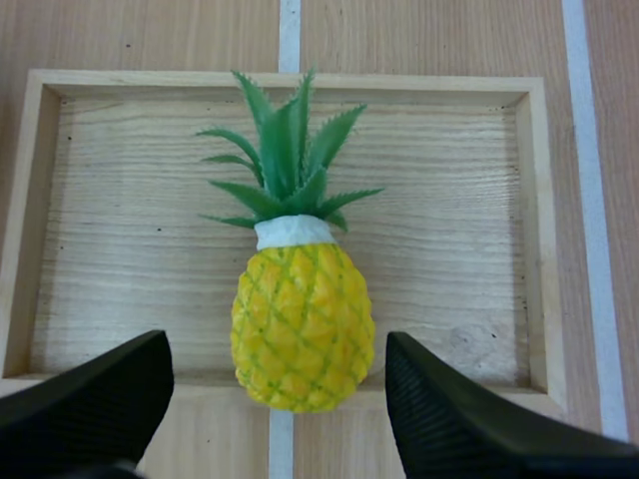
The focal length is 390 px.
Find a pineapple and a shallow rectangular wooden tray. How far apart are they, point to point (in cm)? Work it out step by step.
Pineapple: pixel (303, 333), depth ≈ 13.1 cm
Shallow rectangular wooden tray: pixel (112, 258), depth ≈ 19.6 cm
Gap in the image plane ≈ 10.3 cm
Depth gap = 19.6 - 13.1 = 6.5 cm
Total distance = sqrt(gap in the image plane^2 + depth gap^2) = sqrt(10.3^2 + 6.5^2) = 12.2 cm
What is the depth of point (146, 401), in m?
0.101
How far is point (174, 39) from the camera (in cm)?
22.3
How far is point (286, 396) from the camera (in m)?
0.134
